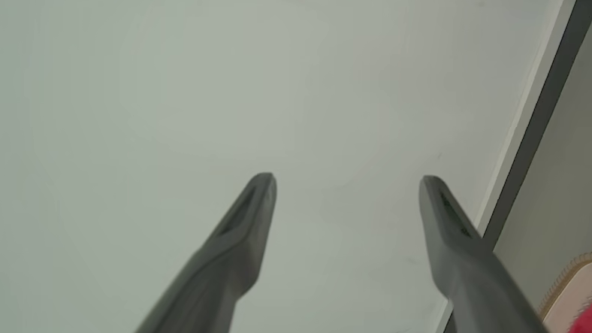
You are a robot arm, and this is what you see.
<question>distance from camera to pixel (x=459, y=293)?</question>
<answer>7.5 centimeters.</answer>
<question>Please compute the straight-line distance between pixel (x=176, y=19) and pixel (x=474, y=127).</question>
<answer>52.2 centimeters.</answer>
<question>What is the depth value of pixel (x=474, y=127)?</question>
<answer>63.7 centimeters.</answer>
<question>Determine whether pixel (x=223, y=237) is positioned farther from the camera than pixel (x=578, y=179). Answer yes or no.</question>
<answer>No.</answer>
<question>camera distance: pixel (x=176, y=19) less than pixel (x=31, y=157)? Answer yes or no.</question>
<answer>Yes.</answer>
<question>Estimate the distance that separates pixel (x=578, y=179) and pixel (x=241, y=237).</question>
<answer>67.3 centimeters.</answer>
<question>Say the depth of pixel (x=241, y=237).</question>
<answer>8.7 centimeters.</answer>
